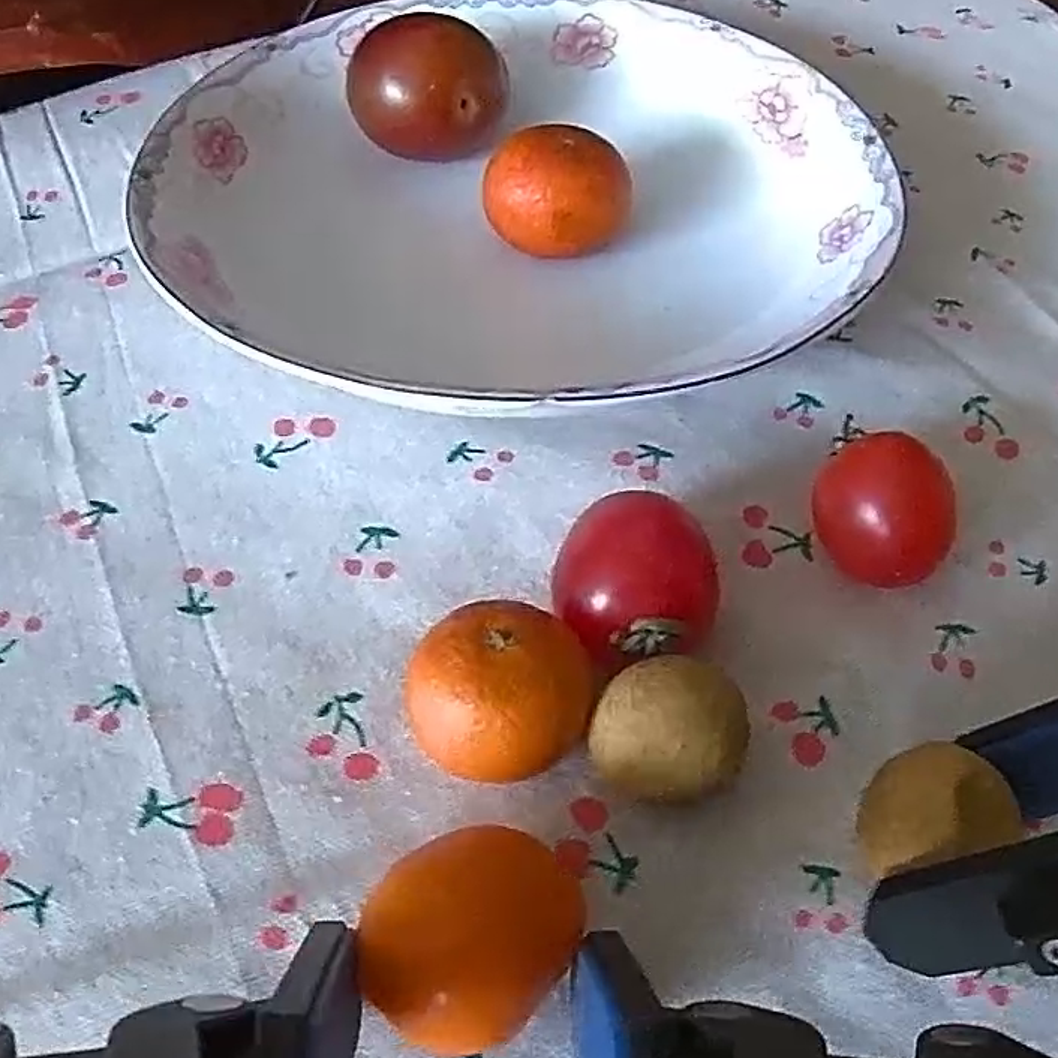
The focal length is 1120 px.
Question: Assuming the orange fruit located at column 471, row 932 and the dark tomato located at column 424, row 87 were identical in real size, which would cover more pixels, the orange fruit located at column 471, row 932 or the dark tomato located at column 424, row 87?
Answer: the orange fruit

Question: Does the dark tomato located at column 424, row 87 miss out on being the less distant of it and the orange fruit located at column 471, row 932 from the lens?
Answer: yes

